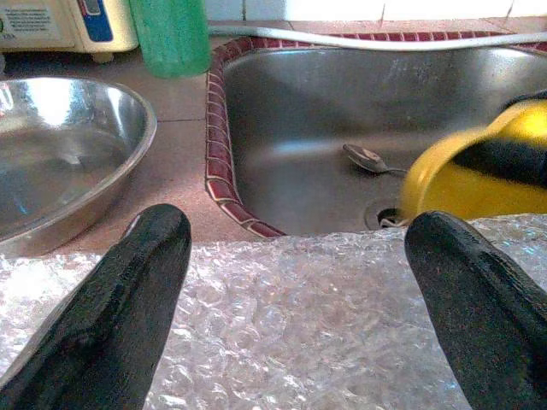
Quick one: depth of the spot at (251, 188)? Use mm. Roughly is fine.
421

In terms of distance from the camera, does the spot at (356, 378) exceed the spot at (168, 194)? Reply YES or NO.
NO.

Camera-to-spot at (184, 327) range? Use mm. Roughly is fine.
111

